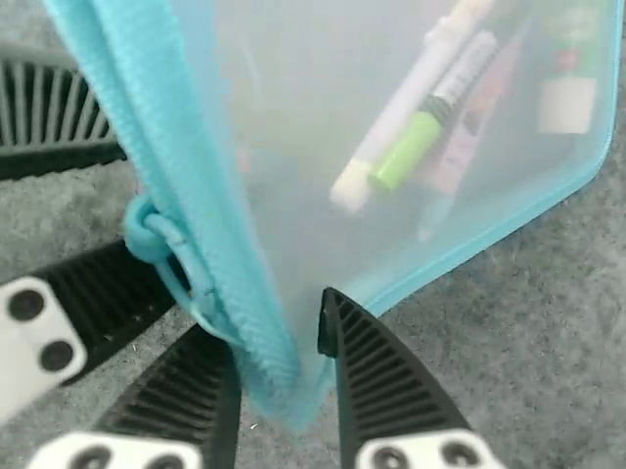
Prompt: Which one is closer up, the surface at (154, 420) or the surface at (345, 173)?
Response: The surface at (154, 420)

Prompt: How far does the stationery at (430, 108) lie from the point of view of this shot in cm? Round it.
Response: 18 cm

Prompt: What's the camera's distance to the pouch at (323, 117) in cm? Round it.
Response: 17 cm

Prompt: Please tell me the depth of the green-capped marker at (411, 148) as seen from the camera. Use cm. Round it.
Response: 18 cm

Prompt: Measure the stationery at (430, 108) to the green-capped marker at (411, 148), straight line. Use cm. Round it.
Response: 2 cm

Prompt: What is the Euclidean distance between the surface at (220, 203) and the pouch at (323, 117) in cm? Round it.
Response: 9 cm

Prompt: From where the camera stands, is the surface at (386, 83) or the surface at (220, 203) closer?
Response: The surface at (220, 203)

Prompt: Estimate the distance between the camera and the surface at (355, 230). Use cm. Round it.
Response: 18 cm

